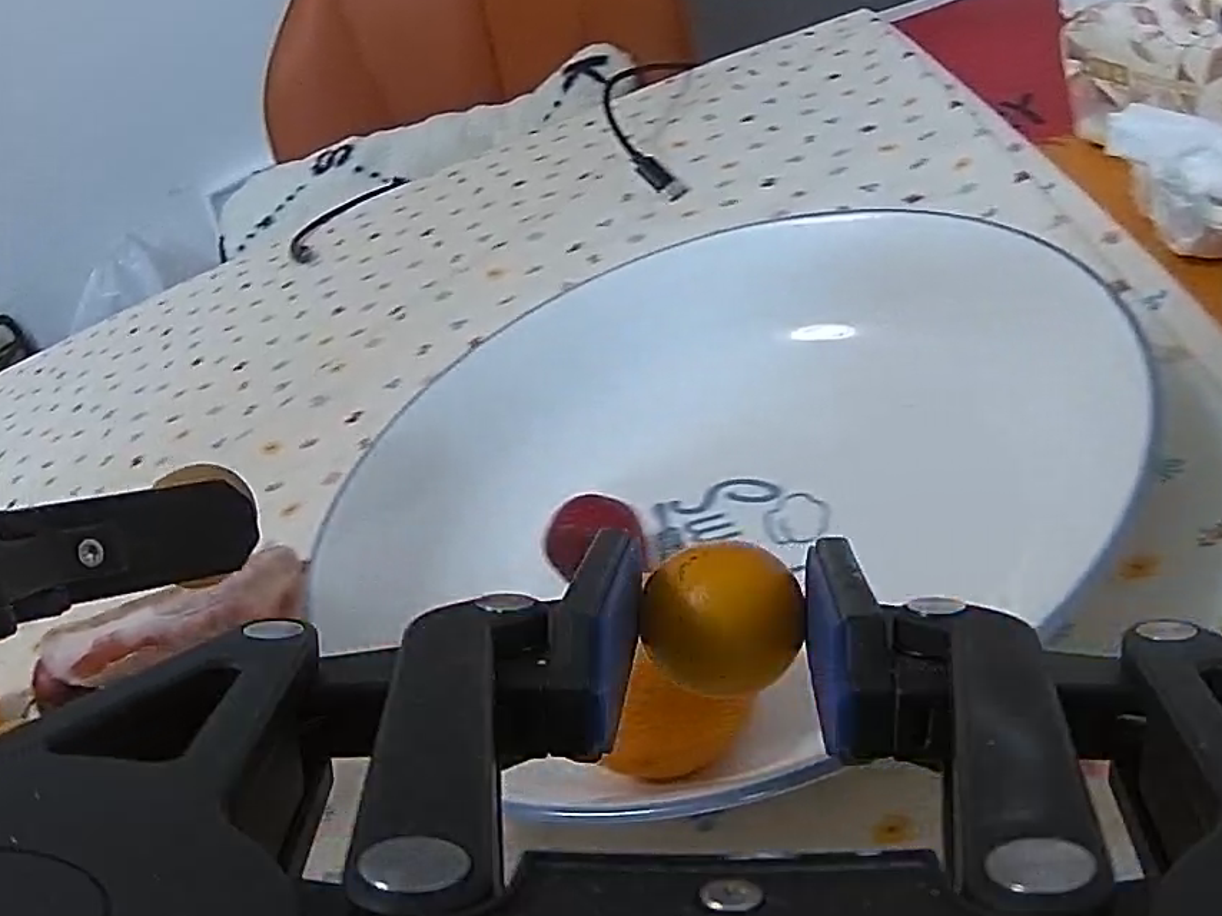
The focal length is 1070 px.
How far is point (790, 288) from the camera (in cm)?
32.0
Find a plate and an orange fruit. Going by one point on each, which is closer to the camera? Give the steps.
Plate: at (926, 387), depth ~ 28.1 cm
Orange fruit: at (719, 620), depth ~ 12.2 cm
Compare the depths: 12.2 < 28.1
Closer: orange fruit
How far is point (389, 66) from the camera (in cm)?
104.6
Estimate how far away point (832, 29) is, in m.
0.63
